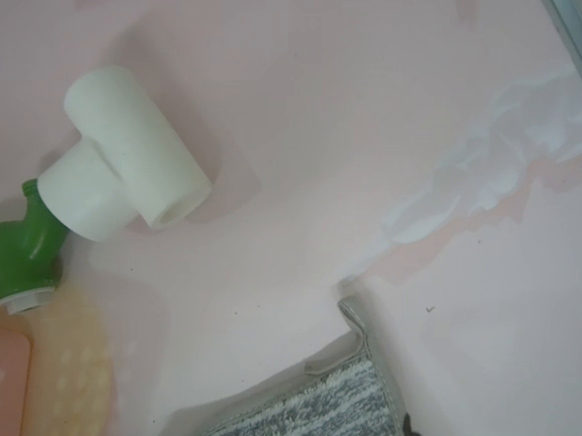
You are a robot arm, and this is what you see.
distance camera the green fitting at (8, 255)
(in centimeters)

Somewhere near 16.7 centimeters.

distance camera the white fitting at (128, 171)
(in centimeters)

Somewhere near 14.4 centimeters.

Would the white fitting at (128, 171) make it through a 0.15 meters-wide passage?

yep

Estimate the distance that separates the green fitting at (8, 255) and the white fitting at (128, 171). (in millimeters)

Approximately 83 millimeters.

